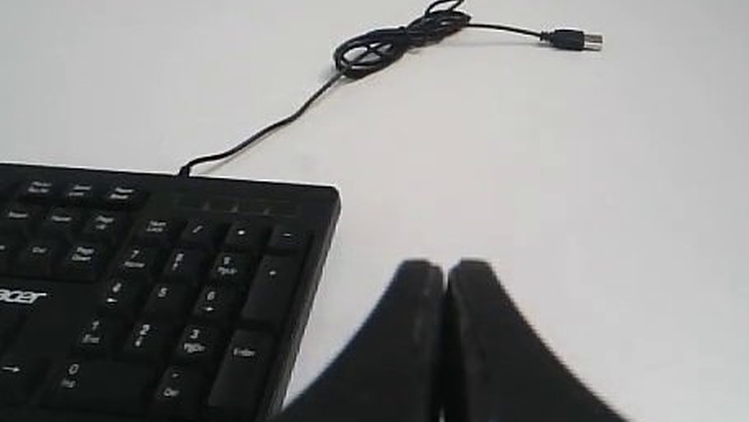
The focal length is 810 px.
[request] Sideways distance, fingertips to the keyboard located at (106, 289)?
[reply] Best guess: 0.126 m to the left.
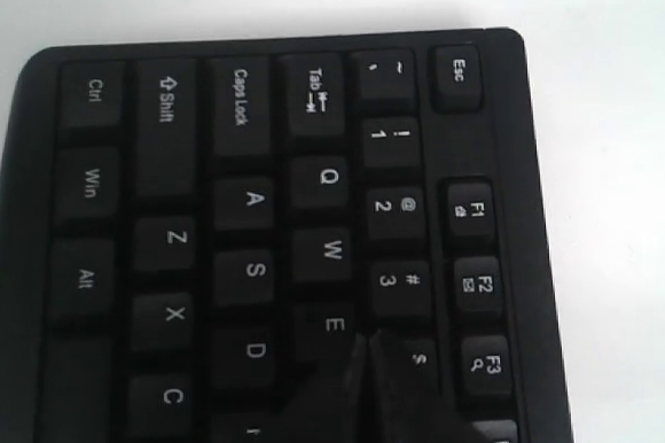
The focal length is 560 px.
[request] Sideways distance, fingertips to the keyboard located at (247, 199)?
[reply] Best guess: 0.029 m to the left.
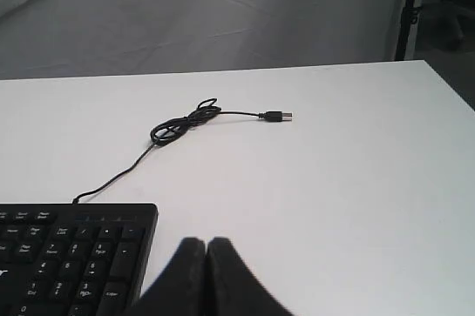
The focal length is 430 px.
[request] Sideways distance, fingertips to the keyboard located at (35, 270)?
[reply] Best guess: 0.119 m to the left.
